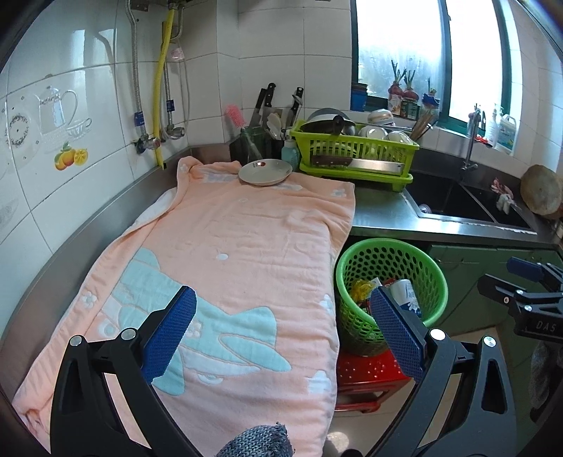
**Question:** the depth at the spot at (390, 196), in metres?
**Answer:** 0.645 metres.

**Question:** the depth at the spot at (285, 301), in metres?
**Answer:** 0.340 metres.

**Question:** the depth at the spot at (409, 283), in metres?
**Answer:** 0.422 metres.

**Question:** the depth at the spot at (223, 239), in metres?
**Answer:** 0.470 metres.

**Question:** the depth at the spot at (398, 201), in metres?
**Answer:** 0.622 metres.

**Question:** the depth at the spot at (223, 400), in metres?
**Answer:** 0.203 metres.

